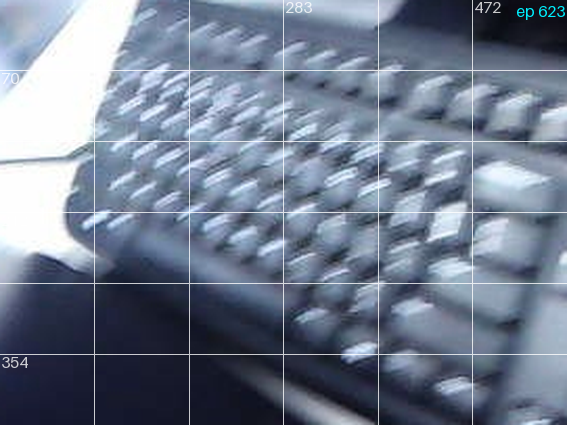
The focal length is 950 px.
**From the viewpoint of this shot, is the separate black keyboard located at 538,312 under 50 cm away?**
yep

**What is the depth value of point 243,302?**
roughly 37.2 cm

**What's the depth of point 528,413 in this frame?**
roughly 28.8 cm

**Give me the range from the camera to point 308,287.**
roughly 35.5 cm

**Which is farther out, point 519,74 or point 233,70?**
point 233,70

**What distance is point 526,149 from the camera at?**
roughly 31.7 cm

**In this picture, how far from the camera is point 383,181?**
roughly 35.0 cm

